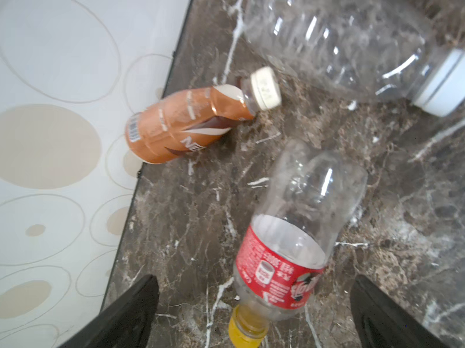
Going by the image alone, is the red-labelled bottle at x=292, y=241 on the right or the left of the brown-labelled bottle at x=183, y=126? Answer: Right.
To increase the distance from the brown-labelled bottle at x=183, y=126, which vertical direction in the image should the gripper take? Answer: Down.
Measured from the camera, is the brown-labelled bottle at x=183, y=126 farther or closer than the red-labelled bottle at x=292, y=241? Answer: Farther.
